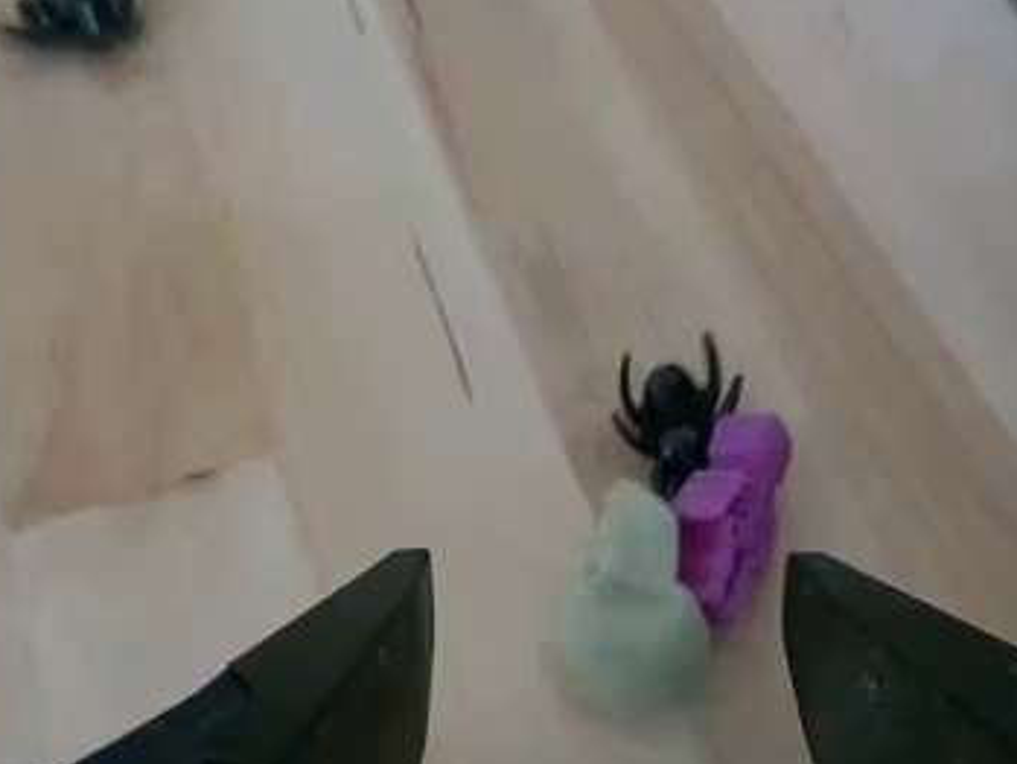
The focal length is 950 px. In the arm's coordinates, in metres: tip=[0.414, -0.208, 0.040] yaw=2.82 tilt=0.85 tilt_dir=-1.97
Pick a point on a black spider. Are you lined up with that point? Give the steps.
Black spider: at (665, 424)
Spot straight below the gripper: (572, 677)
Error right in the image ≈ 0.017 m
Error up in the image ≈ 0.041 m
Image right, in the arm's axes = (cos(yaw), sin(yaw)) = (cos(2.82), sin(2.82)) = (-0.949, 0.316)
Image up, in the arm's axes = (-sin(yaw), cos(yaw)) = (-0.316, -0.949)
Move = error right × image right + error up × image up = 0.017 × (-0.949, 0.316) + 0.041 × (-0.316, -0.949) = (-0.029, -0.034) m
Target = tip + move = (0.414, -0.208) + (-0.029, -0.034) = (0.385, -0.242) m
Distance to move = √((-0.029)² + (-0.034)²) = 0.045 m
Lined up (within 0.02 m)? 0.045 ≥ 0.02, so no
